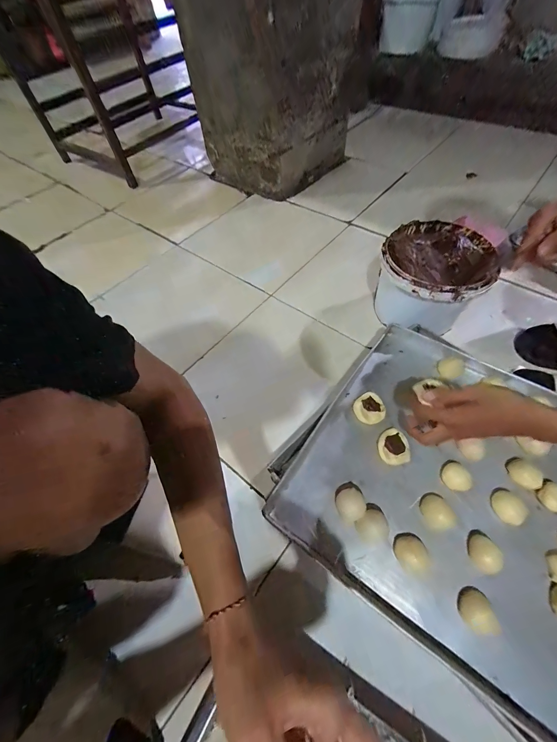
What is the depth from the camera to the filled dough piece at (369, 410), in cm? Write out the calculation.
Edge pixels: (352, 410), (386, 410)
Real size across the view ≈ 6.0 cm
Size in the image = 386 - 352 = 34 px
Focal length ≈ 290 px
Distance from the camera = focal length · real size / size in the image = 290 · 6.0 / 34 = 51.2 cm
